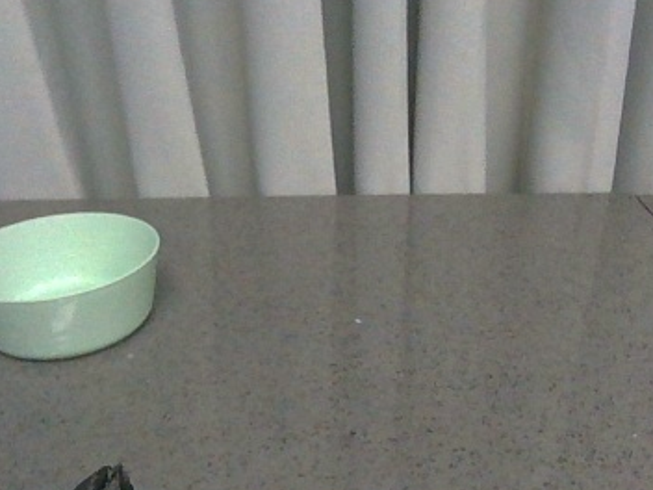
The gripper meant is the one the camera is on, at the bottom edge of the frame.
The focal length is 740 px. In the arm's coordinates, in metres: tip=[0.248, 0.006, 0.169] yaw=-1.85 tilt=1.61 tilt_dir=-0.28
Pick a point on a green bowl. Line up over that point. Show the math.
Green bowl: pixel (95, 292)
Spot straight below the gripper: below the picture
Gap right in the picture ≈ -0.146 m
Gap up in the picture ≈ 0.274 m
Picture right, in the arm's axes = (cos(yaw), sin(yaw)) = (cos(-1.85), sin(-1.85)) = (-0.276, -0.961)
Picture up, in the arm's axes = (-sin(yaw), cos(yaw)) = (0.961, -0.276)
Move = gap right × picture right + gap up × picture up = -0.146 × (-0.276, -0.961) + 0.274 × (0.961, -0.276) = (0.304, 0.065) m
Target = tip + move = (0.248, 0.006) + (0.304, 0.065) = (0.552, 0.071) m
Length of the move = √(0.304² + 0.065²) = 0.311 m
Already lined up (within 0.02 m)? 0.311 ≥ 0.02, so no
